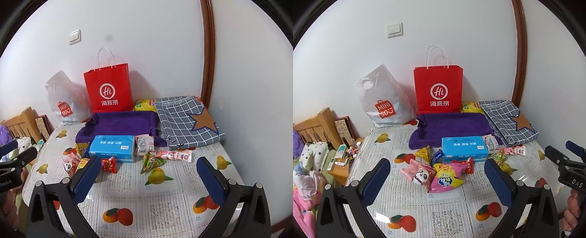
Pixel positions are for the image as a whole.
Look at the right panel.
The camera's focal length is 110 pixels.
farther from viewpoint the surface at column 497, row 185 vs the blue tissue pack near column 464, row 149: The blue tissue pack near column 464, row 149
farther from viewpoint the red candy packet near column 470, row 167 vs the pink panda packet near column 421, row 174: The red candy packet
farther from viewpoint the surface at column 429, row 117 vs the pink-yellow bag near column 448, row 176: The surface at column 429, row 117
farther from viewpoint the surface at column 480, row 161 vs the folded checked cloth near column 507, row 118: The folded checked cloth near column 507, row 118
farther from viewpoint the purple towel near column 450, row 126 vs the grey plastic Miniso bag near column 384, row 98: The purple towel
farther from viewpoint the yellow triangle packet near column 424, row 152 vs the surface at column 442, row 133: The surface at column 442, row 133
